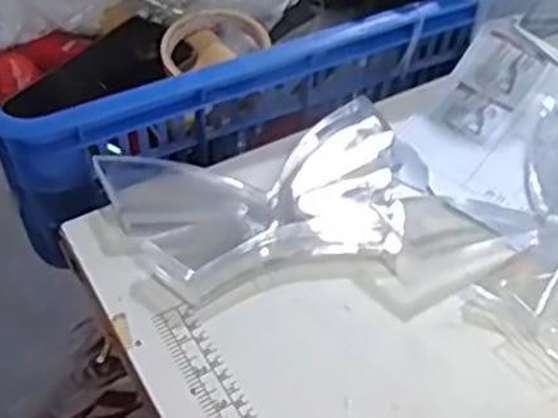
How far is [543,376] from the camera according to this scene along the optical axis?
48.4 cm

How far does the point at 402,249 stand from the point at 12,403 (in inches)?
34.50

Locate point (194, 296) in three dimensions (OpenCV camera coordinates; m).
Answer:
(-0.055, 0.057, 0.501)

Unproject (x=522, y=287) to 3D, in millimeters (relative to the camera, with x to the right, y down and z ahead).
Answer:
(163, 53, 517)

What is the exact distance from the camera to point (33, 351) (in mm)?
1242

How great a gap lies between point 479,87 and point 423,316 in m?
0.237

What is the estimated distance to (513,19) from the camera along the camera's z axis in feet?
2.134

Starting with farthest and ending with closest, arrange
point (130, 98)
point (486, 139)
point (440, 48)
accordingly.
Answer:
point (440, 48) → point (486, 139) → point (130, 98)

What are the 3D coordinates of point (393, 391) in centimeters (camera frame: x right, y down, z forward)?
(7.0, 11.1, 47.1)

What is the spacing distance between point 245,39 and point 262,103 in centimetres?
6.3

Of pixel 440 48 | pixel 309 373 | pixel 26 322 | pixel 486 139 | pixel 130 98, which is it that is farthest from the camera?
pixel 26 322

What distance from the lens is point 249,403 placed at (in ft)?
1.512

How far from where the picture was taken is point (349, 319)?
1.639 feet

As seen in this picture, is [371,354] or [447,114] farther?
[447,114]

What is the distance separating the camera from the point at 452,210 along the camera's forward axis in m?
0.545

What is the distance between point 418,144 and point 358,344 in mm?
185

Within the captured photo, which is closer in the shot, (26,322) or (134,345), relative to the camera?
(134,345)

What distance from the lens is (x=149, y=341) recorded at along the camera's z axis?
486 mm

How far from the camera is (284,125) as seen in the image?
2.164 ft

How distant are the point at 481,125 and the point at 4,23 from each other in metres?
0.389

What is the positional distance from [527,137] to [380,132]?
0.122 metres

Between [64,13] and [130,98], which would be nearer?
[130,98]

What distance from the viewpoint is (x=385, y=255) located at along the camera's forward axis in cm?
53.6
